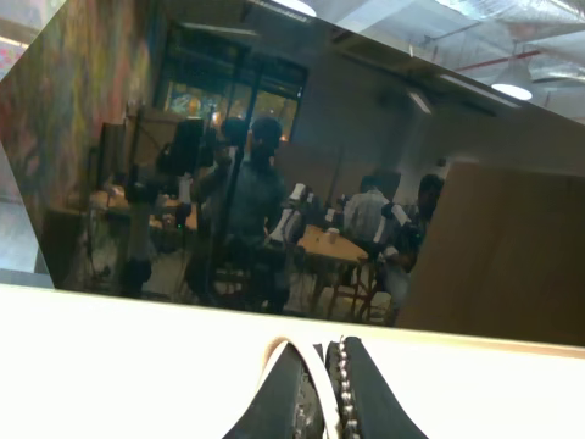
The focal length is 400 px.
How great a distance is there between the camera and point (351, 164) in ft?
2.037

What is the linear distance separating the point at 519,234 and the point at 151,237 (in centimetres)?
65.4

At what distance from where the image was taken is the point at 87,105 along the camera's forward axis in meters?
0.517

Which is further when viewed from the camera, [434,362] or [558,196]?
[558,196]

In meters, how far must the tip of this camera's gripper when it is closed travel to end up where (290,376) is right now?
0.024

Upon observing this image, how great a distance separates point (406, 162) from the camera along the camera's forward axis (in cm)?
64.4

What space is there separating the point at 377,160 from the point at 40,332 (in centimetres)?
51.7

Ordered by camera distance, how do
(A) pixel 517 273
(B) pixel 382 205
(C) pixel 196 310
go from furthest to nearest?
1. (A) pixel 517 273
2. (B) pixel 382 205
3. (C) pixel 196 310

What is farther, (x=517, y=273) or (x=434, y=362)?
(x=517, y=273)

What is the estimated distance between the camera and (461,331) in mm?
741

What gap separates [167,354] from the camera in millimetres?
551

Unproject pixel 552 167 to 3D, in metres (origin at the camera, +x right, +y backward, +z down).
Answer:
(0.500, -0.717, -0.100)

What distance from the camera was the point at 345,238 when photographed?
640 millimetres

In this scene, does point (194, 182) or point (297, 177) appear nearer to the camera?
point (194, 182)

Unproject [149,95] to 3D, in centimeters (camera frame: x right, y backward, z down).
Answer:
(-18.6, -53.3, -16.2)

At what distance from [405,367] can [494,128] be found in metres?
0.444

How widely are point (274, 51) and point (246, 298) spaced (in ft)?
1.193

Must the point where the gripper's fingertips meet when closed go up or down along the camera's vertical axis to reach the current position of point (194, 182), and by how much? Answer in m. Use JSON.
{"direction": "up", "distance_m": 0.086}

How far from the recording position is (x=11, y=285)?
528mm

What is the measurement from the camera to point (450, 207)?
0.682 m

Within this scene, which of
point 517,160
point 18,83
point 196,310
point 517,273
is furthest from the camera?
point 517,273

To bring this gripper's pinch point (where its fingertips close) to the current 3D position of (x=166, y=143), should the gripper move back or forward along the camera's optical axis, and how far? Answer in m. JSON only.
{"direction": "forward", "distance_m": 0.453}

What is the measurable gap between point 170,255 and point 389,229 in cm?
34.7

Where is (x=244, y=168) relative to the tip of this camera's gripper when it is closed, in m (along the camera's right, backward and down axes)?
(-0.075, -0.485, -0.107)

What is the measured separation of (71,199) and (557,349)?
922 millimetres

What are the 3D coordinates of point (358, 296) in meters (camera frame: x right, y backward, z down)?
(0.114, -0.665, 0.131)

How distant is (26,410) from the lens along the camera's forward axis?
1.699 feet
